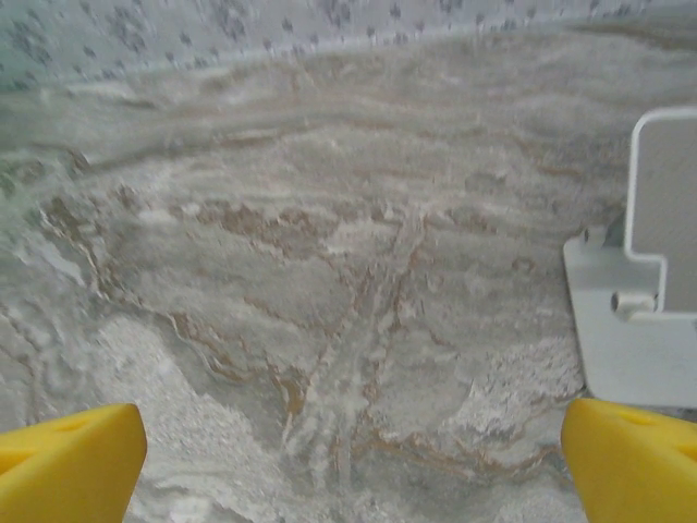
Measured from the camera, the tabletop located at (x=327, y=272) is 31.1 cm away.
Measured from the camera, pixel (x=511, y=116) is 36.6 cm away.
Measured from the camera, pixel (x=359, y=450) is 24.8 cm away.
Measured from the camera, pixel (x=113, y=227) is 36.1 cm away.
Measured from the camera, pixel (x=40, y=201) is 38.9 cm away.
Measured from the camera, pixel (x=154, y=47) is 47.4 cm away.
